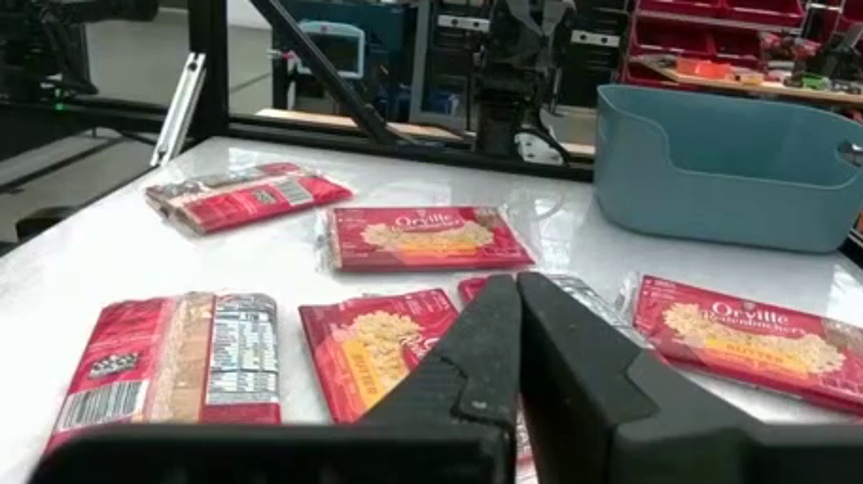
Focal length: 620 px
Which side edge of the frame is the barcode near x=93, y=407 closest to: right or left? left
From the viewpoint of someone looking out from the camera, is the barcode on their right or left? left
